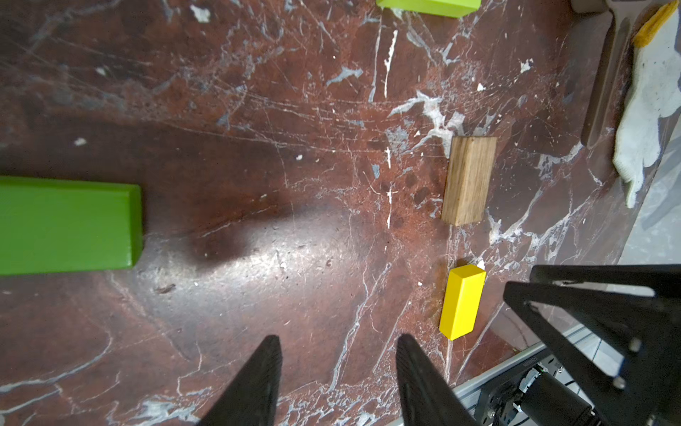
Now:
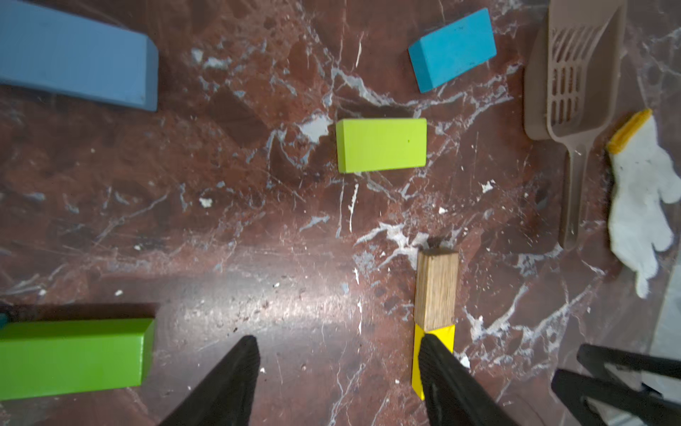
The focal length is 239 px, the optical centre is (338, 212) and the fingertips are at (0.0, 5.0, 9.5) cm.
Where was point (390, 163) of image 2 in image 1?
[438, 3]
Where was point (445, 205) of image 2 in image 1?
[484, 81]
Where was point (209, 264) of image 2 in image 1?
[211, 115]
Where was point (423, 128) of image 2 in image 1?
out of view
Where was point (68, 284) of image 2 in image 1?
out of view
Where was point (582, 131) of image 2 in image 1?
[632, 1]
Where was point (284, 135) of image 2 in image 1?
out of view
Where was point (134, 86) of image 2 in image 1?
out of view
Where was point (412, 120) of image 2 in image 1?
out of view
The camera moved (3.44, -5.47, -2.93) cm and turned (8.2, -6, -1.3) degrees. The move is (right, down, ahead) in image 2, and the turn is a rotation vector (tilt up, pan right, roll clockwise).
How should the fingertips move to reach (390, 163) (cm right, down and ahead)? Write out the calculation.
Same point in image 1: (438, 3)
Lens distortion: small
Without the rotation = (438, 3) rotated by (-8.2, 6, 1.3) degrees = (460, 51)
Parallax in y = 51 - 163 = -112 px
Pixels from centre = 51 - 212 = -161 px
Depth = (focal length * move down - pixels from centre * move ahead) / parallax = (239 * (-5.47) - (-161) * (-2.93)) / (-112) = (-1307.33 - 471.73) / (-112) = -1779.06 / (-112) = 15.9 cm
Right of the camera ≈ 3.4 cm
Down from the camera ≈ -3.0 cm
From the fingertips = (right, down, depth) - fingertips = (3.4, -3.0, 15.9) - (0.0, 5.0, 9.5) = (3.4, -8.0, 6.4) cm
Would closing now pinch that exact spot? no
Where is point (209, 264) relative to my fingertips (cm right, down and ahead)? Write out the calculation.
Same point in image 1: (211, 115)
Lens distortion: small
Without the rotation = (211, 115) rotated by (-8.2, 6, 1.3) degrees = (248, 154)
Parallax in y = 154 - 264 = -110 px
Pixels from centre = 154 - 212 = -58 px
Depth = (focal length * move down - pixels from centre * move ahead) / parallax = (239 * (-5.47) - (-58) * (-2.93)) / (-110) = (-1307.33 - 169.94) / (-110) = -1477.27 / (-110) = 13.4 cm
Right of the camera = (x - centre x) * depth / focal length = (209 - 338) * 13.4 / 239 = -7.2 cm
Down from the camera = (y - centre y) * depth / focal length = (264 - 212) * 13.4 / 239 = 2.9 cm
From the fingertips = (right, down, depth) - fingertips = (-7.2, 2.9, 13.4) - (0.0, 5.0, 9.5) = (-7.2, -2.1, 3.9) cm
Would closing now pinch that exact spot? no
